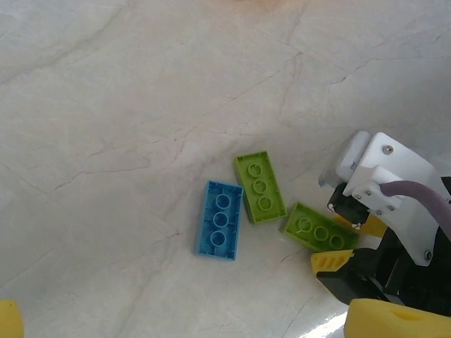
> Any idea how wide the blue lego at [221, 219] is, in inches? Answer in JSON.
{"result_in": 1.2}
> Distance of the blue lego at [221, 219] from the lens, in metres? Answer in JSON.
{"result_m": 0.286}
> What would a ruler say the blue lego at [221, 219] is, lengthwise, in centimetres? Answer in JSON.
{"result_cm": 6.2}
